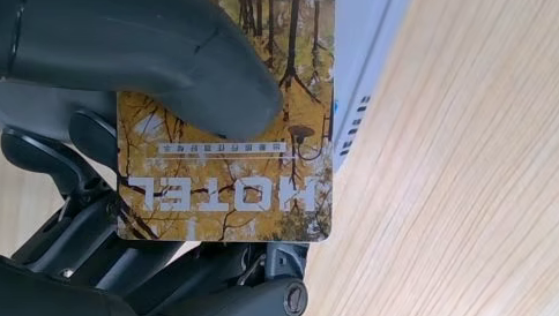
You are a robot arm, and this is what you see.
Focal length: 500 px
which one is more distant pixel (x=385, y=286) or pixel (x=363, y=32)
pixel (x=385, y=286)

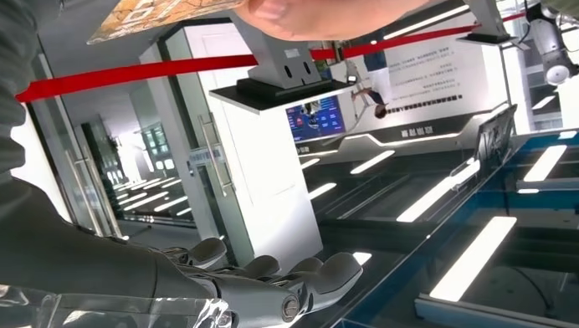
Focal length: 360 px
which one is more distant pixel (x=469, y=278) or pixel (x=472, y=178)
pixel (x=472, y=178)

